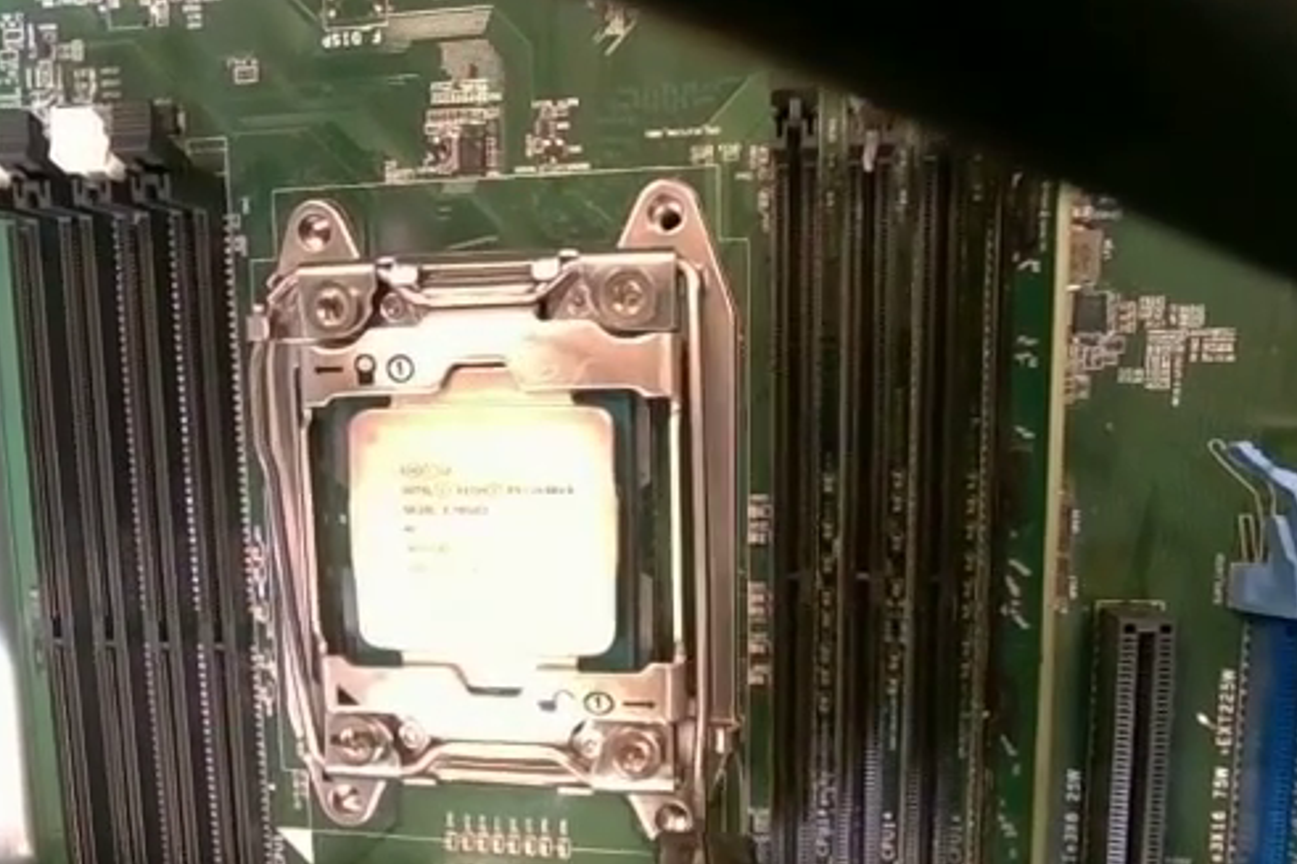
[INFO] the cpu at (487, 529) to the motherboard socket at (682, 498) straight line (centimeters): 3.0
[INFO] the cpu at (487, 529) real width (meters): 0.042
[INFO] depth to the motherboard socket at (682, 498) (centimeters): 15.6
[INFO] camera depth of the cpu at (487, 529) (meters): 0.159
